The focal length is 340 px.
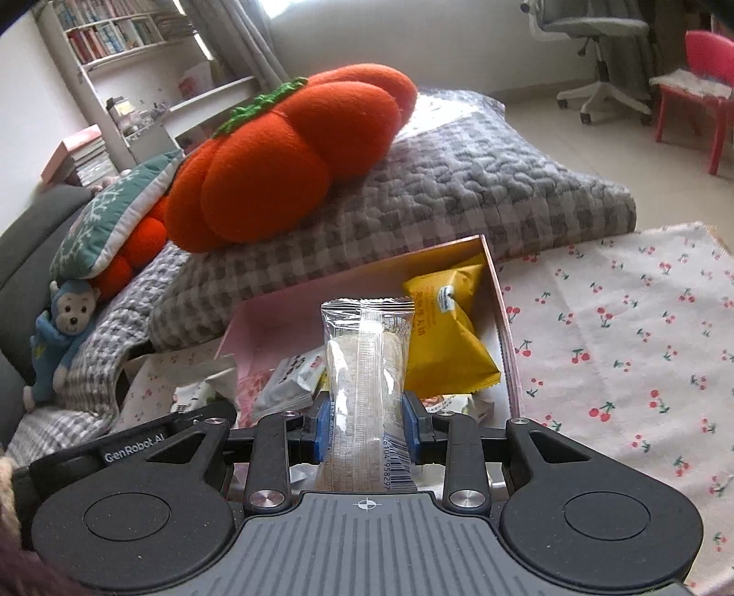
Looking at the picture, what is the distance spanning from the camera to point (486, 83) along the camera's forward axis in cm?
159.8

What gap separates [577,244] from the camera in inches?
10.90

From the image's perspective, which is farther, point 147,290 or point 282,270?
point 147,290

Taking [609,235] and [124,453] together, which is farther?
[609,235]

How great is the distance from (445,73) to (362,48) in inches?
19.82

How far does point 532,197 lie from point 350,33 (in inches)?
76.04

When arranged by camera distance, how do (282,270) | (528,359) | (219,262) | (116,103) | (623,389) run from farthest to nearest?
(116,103)
(219,262)
(282,270)
(528,359)
(623,389)

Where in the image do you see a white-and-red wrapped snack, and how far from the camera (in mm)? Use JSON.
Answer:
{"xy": [294, 376], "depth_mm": 246}

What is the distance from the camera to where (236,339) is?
1.086ft

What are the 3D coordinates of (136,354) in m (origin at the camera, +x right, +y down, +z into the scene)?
(-0.370, 0.060, 0.454)

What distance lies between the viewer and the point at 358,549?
45 mm

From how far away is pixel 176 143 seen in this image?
1.081 meters

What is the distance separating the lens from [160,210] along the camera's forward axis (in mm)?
659

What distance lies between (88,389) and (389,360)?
53.6cm

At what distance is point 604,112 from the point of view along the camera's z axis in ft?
3.724

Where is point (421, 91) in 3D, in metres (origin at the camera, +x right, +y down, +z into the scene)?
(0.124, -0.521, 0.664)

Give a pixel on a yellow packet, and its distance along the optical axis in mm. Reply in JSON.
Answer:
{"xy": [447, 330], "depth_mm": 214}

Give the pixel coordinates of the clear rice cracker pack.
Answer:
(367, 366)

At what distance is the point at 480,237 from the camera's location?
262 millimetres

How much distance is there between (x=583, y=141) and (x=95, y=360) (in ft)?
5.416
